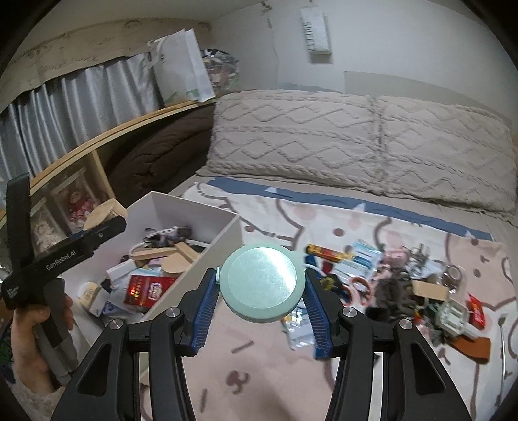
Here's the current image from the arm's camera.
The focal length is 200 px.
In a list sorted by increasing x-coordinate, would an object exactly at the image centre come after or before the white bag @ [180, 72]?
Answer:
after
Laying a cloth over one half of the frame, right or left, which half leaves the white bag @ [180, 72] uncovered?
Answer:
right
